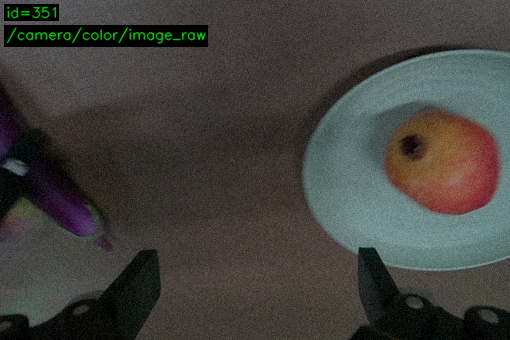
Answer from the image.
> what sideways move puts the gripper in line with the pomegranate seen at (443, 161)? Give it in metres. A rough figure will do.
0.12 m to the right
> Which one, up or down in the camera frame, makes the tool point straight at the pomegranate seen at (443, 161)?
up
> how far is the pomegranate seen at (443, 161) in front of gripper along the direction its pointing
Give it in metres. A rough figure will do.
roughly 0.06 m
